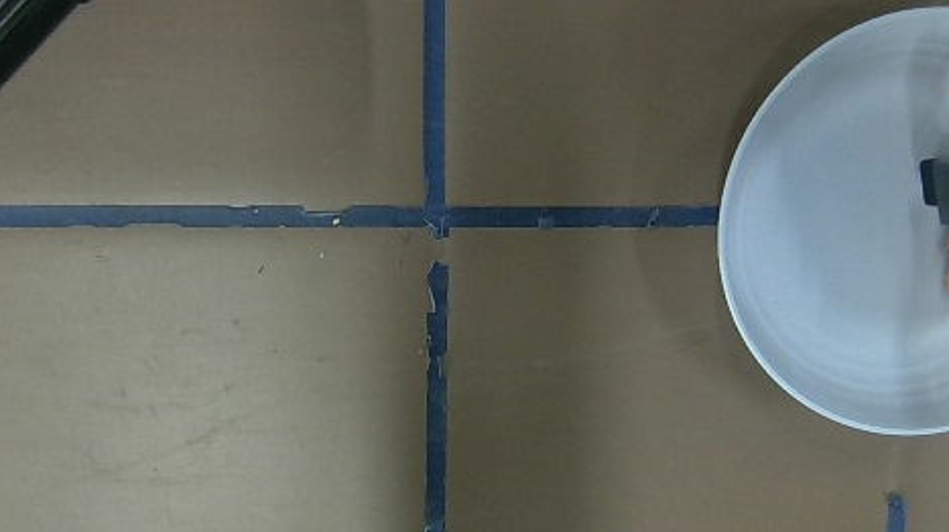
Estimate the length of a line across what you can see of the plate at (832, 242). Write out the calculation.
Real size ≈ 19.5 cm
Edges: (848, 30), (901, 433)
Size in pixels = √((901 − 848)² + (433 − 30)²) = 406 px
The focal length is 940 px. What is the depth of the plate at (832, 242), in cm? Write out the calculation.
Distance from the camera = focal length × real size ÷ size in pixels = 940 × 19.5 ÷ 406 = 45.1 cm
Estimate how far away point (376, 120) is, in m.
0.444
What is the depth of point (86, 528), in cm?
46.7
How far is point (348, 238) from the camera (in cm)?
45.2
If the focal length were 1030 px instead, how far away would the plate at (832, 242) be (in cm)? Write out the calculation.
Distance from the camera = focal length × real size ÷ size in pixels = 1030 × 19.5 ÷ 406 = 49.5 cm
